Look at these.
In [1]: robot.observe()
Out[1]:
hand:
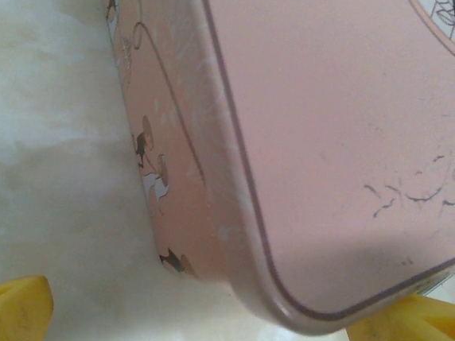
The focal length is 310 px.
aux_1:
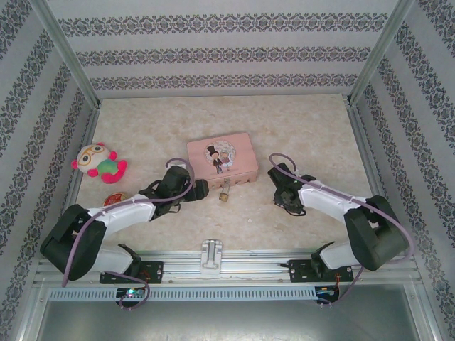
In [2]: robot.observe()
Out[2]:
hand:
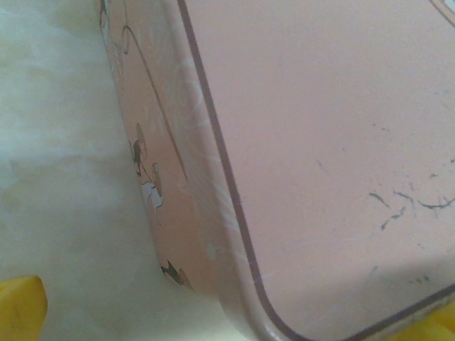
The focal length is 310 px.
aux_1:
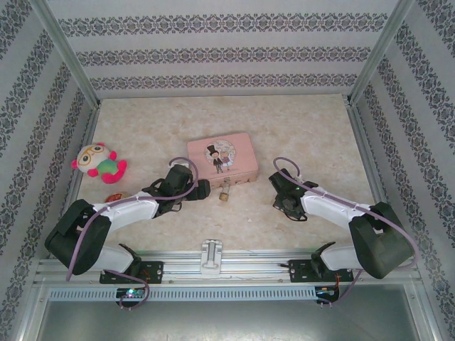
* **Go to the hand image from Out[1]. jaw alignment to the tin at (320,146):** 0.025m right, 0.050m up.
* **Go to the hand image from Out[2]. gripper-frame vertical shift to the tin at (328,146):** 0.052m up.
